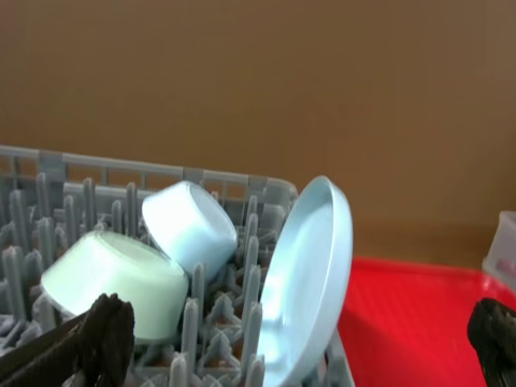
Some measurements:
Input: what sideways move puts the gripper in line with the plate seen at [306, 281]?
Output: right 0.2 cm
Input: What forward advance puts the fingertips level with the plate seen at [306, 281]?
Output: 19.7 cm
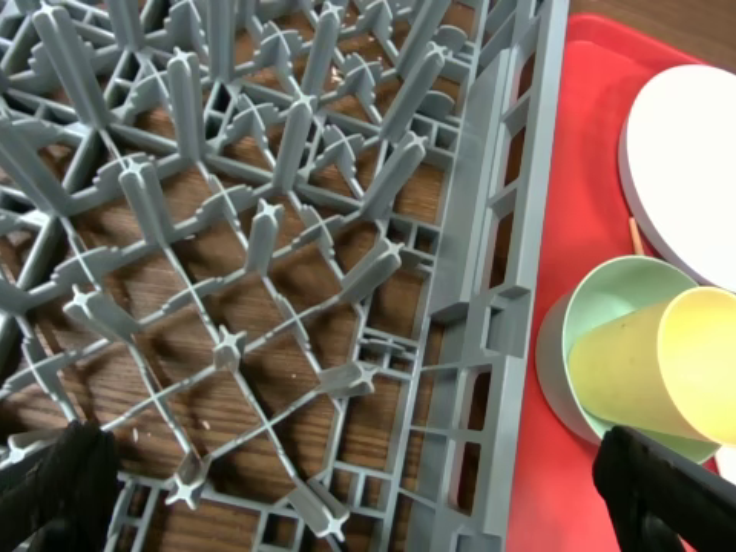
Input: what sideways move puts the gripper in line with the light green bowl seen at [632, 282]?
Output: right 17.0 cm
Input: What forward advance puts the fingertips level with the yellow cup?
Output: 12.3 cm
